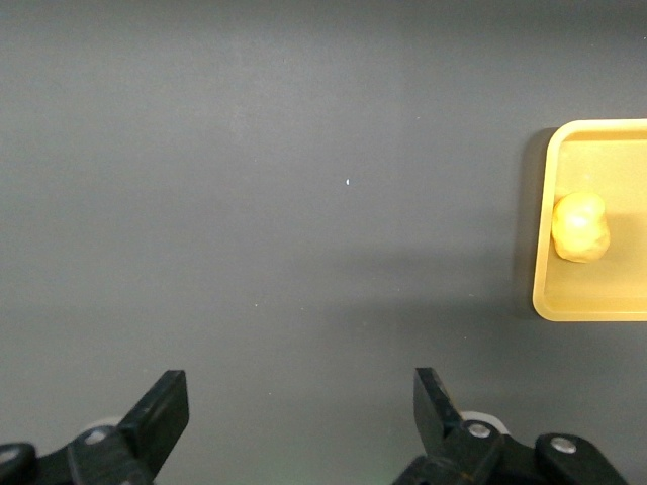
> Estimate the true distance between pixel (283, 352) and pixel (388, 364).
A: 16 cm
B: 8 cm
C: 2 cm
D: 4 cm
A: 16 cm
> Along the viewing direction, how far away is pixel (388, 364)?
A: 59 cm
B: 27 cm
A: 59 cm
> Based on this photo, what's the distance between pixel (457, 331) and pixel (532, 189)?
A: 6 cm
B: 23 cm
C: 12 cm
D: 3 cm
B: 23 cm
> Pixel (532, 189) closer than 25 cm to the lens?
A: No
B: Yes
A: No
> distance from camera to pixel (518, 71)?
A: 14 cm
B: 26 cm
C: 49 cm
C: 49 cm
> Report the depth value at pixel (355, 144).
A: 5 cm
B: 52 cm
C: 24 cm
D: 11 cm
B: 52 cm
> How far away does pixel (283, 352) sit from the point where this was shot?
A: 59 cm
B: 27 cm
A: 59 cm
> Give me the depth of pixel (457, 331).
A: 31 cm
B: 9 cm
C: 57 cm
D: 17 cm
C: 57 cm
